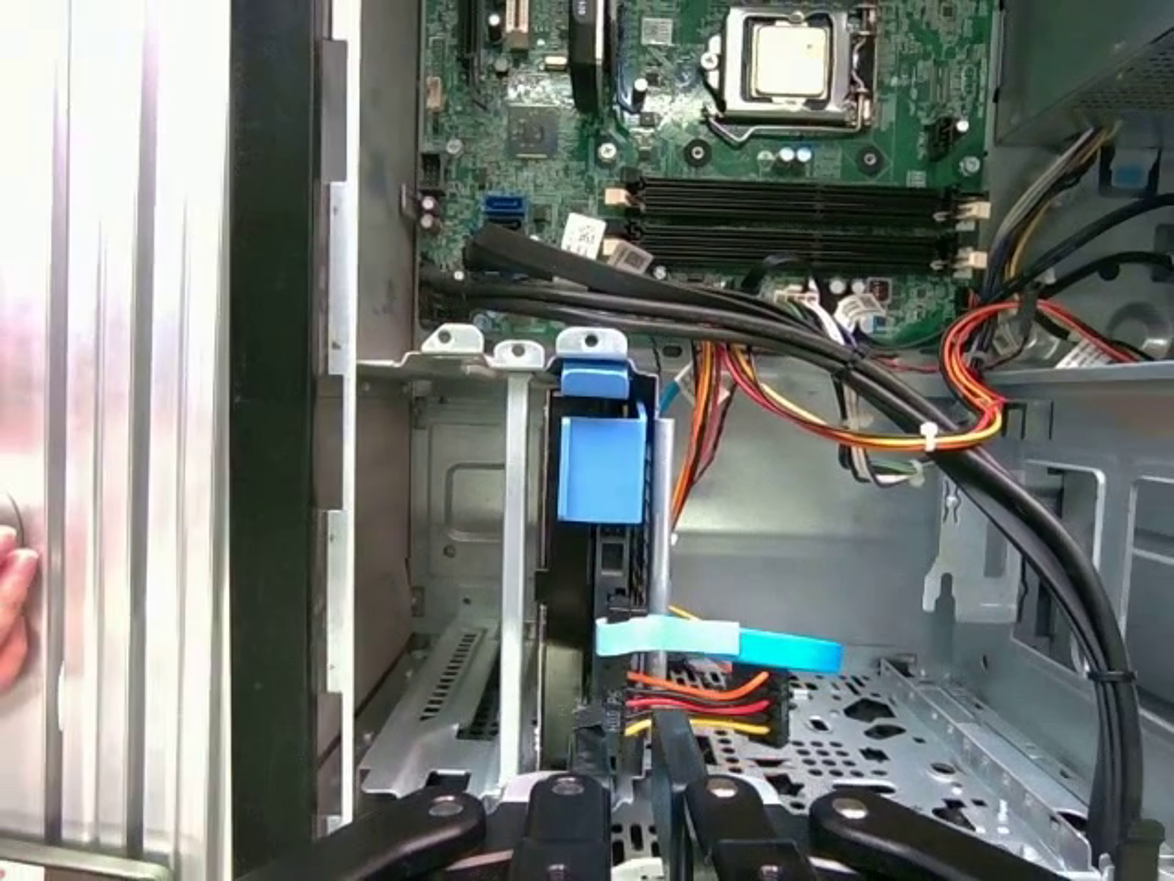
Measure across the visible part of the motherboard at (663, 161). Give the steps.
Actual size ≈ 24.2 cm
Edges: (420, 152), (983, 174)
Apparent size = √((983 - 420)² + (174 - 152)²) = 563 px
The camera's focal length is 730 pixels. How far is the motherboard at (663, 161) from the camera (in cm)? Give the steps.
Distance = focal length · actual size / apparent size = 730 · 24.2 / 563 = 31.4 cm
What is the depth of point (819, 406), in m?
0.336
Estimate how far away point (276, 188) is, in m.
0.158
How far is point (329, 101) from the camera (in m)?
0.163
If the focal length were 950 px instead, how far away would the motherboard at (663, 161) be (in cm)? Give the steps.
Distance = focal length · actual size / apparent size = 950 · 24.2 / 563 = 40.8 cm
